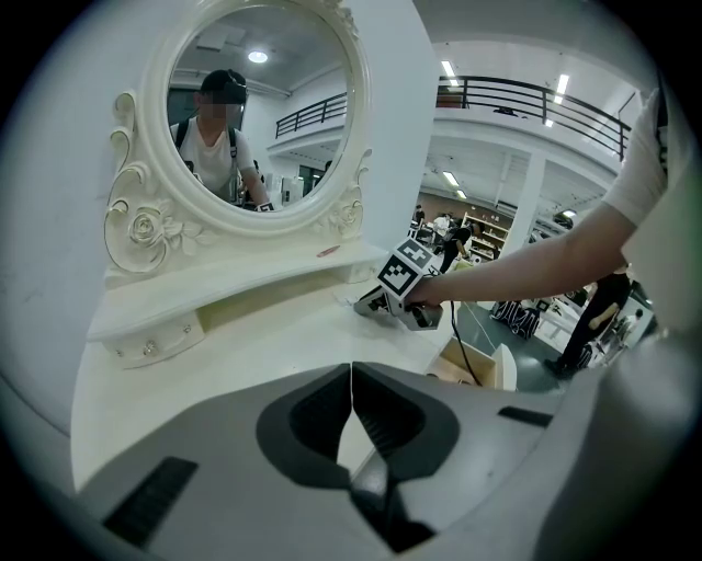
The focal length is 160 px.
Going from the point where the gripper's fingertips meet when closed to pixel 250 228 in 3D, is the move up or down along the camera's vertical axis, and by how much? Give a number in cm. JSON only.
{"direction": "up", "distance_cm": 16.5}

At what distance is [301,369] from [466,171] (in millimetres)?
5140

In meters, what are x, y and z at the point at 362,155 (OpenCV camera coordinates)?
(0.043, -0.388, 0.436)

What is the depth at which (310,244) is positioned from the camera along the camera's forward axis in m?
0.457

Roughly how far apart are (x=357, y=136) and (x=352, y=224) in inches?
11.02

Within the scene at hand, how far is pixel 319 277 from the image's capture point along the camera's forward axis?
0.502 m

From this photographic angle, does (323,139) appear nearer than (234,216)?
No

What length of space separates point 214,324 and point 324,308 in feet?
0.773

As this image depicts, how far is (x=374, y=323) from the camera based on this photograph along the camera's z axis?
36.0 cm

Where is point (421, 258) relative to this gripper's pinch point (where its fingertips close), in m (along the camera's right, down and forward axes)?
(0.110, -0.091, 0.143)

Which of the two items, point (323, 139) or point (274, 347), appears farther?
point (323, 139)

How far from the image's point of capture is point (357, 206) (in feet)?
1.738

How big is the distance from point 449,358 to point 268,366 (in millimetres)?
516

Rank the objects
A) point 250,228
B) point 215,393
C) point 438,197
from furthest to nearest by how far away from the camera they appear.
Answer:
point 438,197
point 250,228
point 215,393

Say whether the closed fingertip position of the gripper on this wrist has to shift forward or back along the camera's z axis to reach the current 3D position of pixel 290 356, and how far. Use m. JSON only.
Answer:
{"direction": "forward", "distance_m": 0.143}

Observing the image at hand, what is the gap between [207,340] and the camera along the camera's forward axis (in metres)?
0.234

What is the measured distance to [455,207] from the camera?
4.176 metres

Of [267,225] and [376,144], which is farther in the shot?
[376,144]

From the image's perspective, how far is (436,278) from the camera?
26.1 centimetres

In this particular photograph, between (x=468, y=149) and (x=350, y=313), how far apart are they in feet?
12.276

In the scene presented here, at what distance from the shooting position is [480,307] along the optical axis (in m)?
2.141

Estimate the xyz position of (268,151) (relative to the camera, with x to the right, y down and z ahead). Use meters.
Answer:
(-2.328, -3.767, 3.810)

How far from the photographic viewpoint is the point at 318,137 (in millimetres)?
3092

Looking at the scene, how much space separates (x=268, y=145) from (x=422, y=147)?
516.1 centimetres

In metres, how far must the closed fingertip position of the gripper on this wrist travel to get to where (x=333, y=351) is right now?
0.186

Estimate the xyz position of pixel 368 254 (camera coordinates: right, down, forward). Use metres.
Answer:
(0.060, -0.081, 0.506)

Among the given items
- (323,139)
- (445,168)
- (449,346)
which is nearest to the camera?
(449,346)
